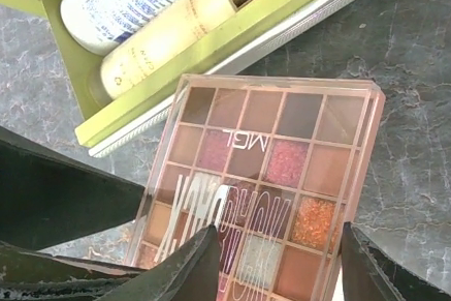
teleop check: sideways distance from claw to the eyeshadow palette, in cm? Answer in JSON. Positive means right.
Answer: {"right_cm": -0.8}
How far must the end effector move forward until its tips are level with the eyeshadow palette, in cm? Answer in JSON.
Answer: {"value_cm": 3.4}
